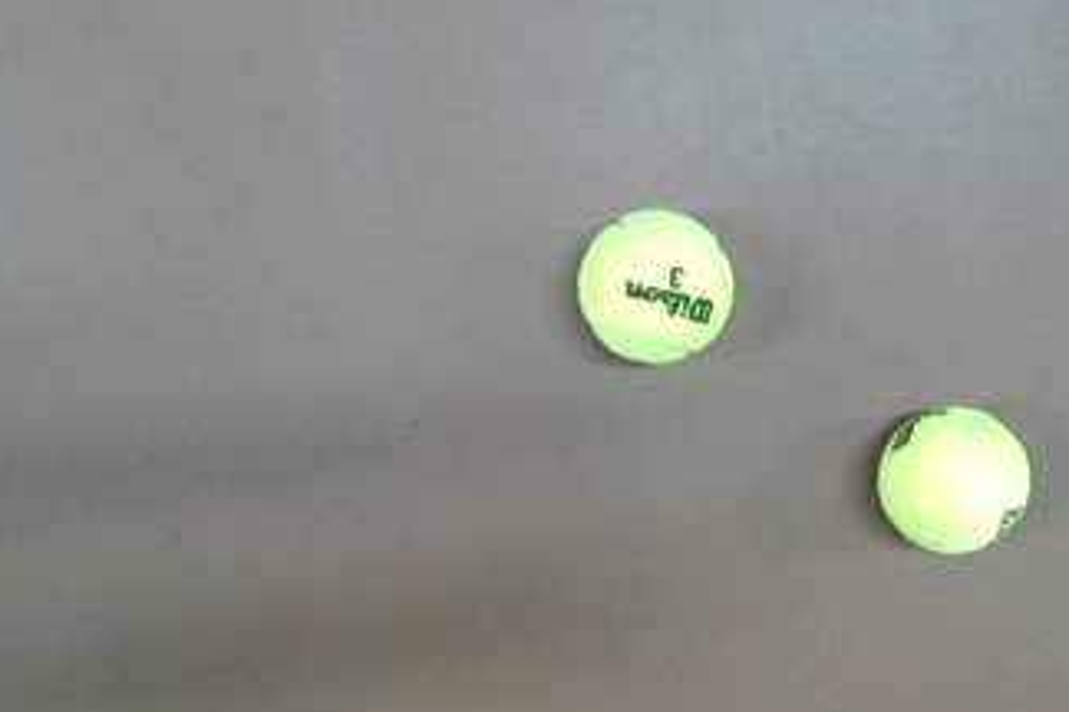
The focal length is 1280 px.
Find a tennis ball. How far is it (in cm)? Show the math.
Pixel: (651, 278)
Edges: (621, 217), (689, 353)
Size in pixels = sqrt((689 - 621)^2 + (353 - 217)^2) = 152 px
True size ≈ 6.6 cm
Depth = focal length * true size / size in pixels = 1280 * 6.6 / 152 = 55.6 cm
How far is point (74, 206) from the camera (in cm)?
59.6
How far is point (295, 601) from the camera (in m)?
0.628
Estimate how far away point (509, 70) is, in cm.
59.2
